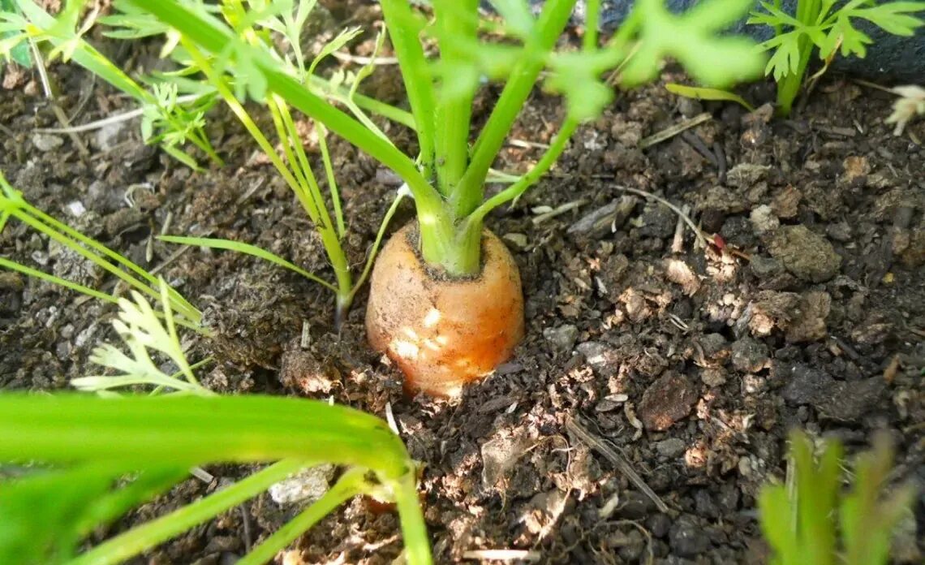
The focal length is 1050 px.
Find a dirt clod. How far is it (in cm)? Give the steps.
Position in the image: (805, 253)
Edges: (773, 236), (837, 272)
Apparent span = √((837 − 773)² + (272 − 236)²) = 73 px
Real span ≈ 1.7 cm
Distance = focal length × real span / apparent span = 1050 × 1.7 / 73 = 24.5 cm
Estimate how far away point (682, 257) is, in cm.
25.7
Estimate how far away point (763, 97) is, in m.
0.28
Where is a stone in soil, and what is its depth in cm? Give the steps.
Position in the image: (830, 392)
Edges: (776, 376), (877, 403)
Apparent span = √((877 − 776)² + (403 − 376)²) = 105 px
Real span ≈ 2.2 cm
Distance = focal length × real span / apparent span = 1050 × 2.2 / 105 = 22.0 cm
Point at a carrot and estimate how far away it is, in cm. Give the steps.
Position in the image: (444, 313)
Edges: (370, 299), (522, 332)
Apparent span = √((522 − 370)² + (332 − 299)²) = 156 px
Real span ≈ 3.6 cm
Distance = focal length × real span / apparent span = 1050 × 3.6 / 156 = 24.2 cm
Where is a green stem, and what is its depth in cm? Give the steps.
Position in the image: (294, 183)
Edges: (186, 41), (350, 294)
Apparent span = √((350 − 186)² + (294 − 41)²) = 302 px
Real span ≈ 7.1 cm
Distance = focal length × real span / apparent span = 1050 × 7.1 / 302 = 24.7 cm
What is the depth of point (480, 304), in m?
0.24
